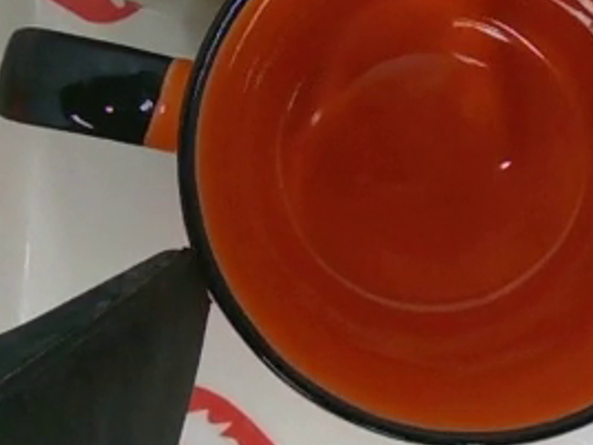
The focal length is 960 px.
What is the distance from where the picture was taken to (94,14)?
22.6 centimetres

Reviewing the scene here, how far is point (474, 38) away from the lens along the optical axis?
0.583 feet

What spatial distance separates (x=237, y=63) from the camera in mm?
147

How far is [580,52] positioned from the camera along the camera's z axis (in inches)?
6.46

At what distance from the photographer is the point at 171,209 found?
0.230 metres

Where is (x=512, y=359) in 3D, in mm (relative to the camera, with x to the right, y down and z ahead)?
(38, 24, 164)

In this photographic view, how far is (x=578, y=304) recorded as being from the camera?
16.8 cm

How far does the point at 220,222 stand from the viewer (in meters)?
0.145

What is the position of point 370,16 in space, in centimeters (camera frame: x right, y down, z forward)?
(1.4, -3.7, 17.2)

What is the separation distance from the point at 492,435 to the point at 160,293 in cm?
5.2

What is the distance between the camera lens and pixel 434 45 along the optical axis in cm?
18.1

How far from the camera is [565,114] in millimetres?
175

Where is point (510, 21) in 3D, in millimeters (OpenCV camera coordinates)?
(39, -37, 170)
